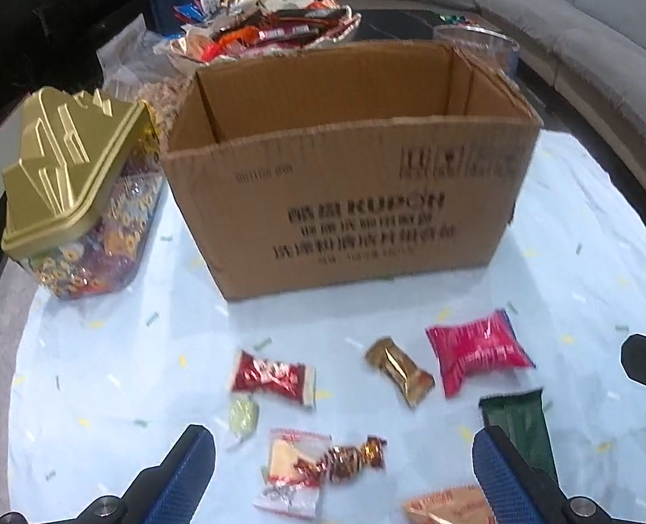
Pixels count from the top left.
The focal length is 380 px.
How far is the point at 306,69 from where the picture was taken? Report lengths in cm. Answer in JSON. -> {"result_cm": 30.3}
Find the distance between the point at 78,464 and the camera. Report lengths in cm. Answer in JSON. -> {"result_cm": 23.3}
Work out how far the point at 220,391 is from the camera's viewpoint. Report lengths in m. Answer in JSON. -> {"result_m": 0.267}
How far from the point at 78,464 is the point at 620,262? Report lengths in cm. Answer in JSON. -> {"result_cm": 55.0}
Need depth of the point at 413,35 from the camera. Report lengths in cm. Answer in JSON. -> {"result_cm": 73.1}
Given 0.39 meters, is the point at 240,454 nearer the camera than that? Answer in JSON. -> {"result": true}
